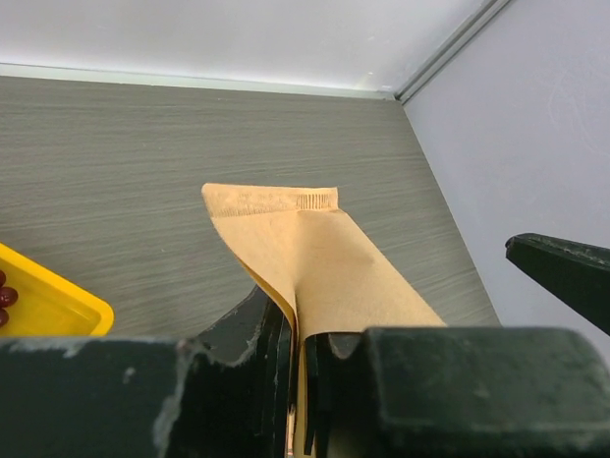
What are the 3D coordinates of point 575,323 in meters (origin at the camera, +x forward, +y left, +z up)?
(0.656, -0.466, -0.163)

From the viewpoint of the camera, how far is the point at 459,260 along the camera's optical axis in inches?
29.61

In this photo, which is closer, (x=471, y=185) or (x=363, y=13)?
(x=363, y=13)

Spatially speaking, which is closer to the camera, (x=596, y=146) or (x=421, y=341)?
(x=421, y=341)

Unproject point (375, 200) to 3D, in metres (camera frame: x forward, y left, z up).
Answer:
(0.709, -0.130, 0.051)

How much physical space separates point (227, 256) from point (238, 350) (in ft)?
1.539

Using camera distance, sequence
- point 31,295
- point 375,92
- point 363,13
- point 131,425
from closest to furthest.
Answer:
point 131,425 → point 31,295 → point 363,13 → point 375,92

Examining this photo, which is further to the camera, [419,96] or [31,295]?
[419,96]

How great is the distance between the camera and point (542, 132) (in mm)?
664

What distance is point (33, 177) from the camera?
45.5 centimetres

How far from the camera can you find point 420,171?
31.87 inches

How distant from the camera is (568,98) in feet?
2.054

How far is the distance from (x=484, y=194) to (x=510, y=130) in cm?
12.8

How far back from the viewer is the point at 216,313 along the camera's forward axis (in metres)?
0.492

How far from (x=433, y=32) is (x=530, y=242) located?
0.735 metres

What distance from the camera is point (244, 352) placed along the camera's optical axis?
0.226 ft

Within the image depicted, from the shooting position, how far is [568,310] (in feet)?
2.176

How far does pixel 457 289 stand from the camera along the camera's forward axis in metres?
0.717

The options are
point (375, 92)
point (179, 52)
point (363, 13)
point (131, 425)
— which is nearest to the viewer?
point (131, 425)

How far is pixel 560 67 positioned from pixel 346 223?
69.1cm

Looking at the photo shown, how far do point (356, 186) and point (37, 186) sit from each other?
0.480 m

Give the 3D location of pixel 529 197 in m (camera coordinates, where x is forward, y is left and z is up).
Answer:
(0.695, -0.409, 0.058)
